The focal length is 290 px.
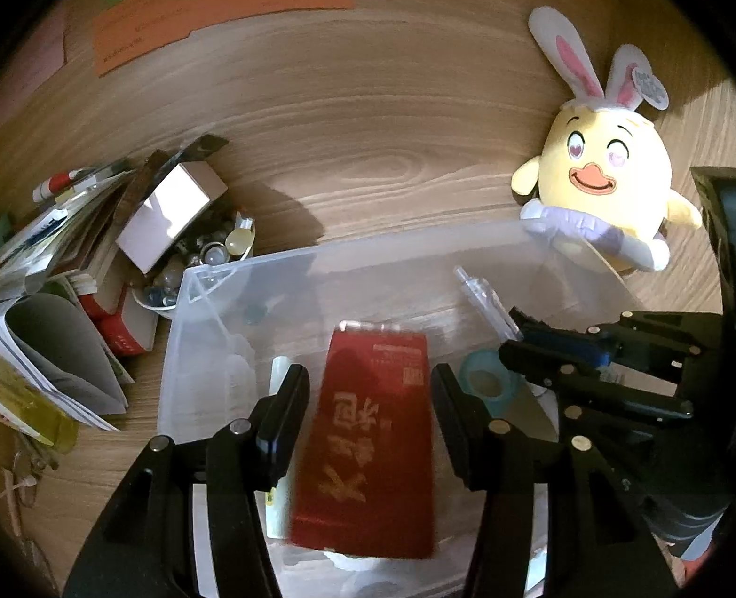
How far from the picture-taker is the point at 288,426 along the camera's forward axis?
0.08 m

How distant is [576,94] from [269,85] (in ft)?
0.98

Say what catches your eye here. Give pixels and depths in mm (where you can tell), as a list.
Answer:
- teal tape roll (488, 379): 155 mm
- pink box (168, 214): 142 mm
- clear plastic bin (323, 250)
- white tube (279, 370)

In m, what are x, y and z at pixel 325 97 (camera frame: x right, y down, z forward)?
(-0.033, -0.156, 0.183)

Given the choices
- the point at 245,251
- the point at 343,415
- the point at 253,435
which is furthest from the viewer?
the point at 245,251

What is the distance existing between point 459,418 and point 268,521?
0.11 metres

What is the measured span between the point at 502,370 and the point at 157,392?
0.790 ft

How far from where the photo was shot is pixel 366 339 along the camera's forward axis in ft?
0.52

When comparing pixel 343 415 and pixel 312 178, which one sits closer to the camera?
pixel 343 415

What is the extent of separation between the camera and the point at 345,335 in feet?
0.53

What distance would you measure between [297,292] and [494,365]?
0.408 feet

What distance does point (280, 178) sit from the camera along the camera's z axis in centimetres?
22.3

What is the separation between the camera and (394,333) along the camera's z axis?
163 mm

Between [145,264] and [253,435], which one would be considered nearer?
[253,435]

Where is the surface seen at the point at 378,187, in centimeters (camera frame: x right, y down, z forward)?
(1.0, -10.5, 25.7)

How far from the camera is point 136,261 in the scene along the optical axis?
0.15m

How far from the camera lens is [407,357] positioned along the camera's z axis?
148mm

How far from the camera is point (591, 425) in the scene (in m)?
0.07
